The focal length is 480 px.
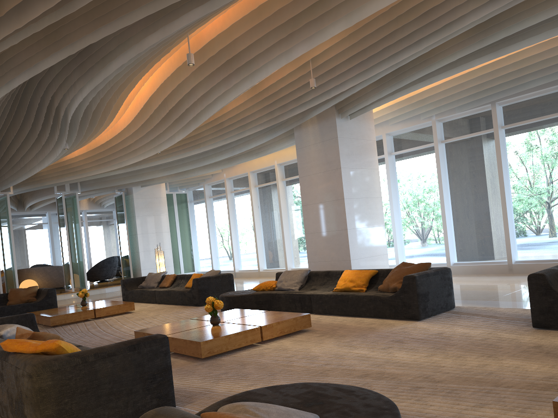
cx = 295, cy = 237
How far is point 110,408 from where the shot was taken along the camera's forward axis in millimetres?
3258

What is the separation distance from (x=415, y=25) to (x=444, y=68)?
1.82 metres

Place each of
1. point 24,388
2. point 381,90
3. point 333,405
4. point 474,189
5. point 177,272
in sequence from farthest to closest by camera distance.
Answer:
point 177,272
point 474,189
point 381,90
point 24,388
point 333,405

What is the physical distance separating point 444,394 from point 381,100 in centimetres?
680

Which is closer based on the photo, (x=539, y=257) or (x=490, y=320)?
(x=490, y=320)

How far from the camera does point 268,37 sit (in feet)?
20.2

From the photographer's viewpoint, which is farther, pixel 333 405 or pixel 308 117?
pixel 308 117

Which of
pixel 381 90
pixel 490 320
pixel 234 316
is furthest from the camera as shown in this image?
pixel 381 90

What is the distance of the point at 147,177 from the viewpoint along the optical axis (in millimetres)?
15194

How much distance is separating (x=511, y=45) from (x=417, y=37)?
1.61 metres

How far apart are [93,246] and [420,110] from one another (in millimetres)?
17995

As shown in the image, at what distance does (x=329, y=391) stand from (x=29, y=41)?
5407 mm

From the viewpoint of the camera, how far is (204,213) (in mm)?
18477

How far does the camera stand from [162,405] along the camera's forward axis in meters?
3.51

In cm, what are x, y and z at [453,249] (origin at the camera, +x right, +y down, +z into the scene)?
(358, 28, 1095)

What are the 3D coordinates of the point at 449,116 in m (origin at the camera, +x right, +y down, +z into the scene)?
(3.39, -2.66, 10.68)

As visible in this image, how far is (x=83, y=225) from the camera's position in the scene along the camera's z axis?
2303 centimetres

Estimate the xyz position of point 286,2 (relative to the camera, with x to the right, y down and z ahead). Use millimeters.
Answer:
(-100, -2638, 5445)

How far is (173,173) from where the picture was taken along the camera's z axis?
1461 cm

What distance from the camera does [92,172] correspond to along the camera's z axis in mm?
13380

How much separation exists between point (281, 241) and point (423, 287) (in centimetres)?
950

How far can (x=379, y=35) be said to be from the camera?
6.53 m

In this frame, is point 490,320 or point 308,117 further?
point 308,117
